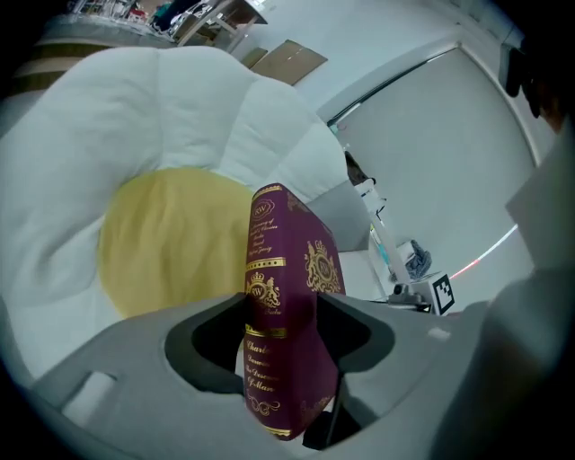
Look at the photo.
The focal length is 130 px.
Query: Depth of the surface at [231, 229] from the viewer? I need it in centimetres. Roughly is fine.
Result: 24
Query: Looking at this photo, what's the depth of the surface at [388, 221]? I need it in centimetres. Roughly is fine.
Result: 98
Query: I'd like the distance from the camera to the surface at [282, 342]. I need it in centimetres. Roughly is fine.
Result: 7
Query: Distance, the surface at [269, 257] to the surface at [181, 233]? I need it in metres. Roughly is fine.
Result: 0.16
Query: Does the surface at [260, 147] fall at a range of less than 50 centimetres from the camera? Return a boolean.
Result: True
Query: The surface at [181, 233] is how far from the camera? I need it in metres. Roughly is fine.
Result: 0.17
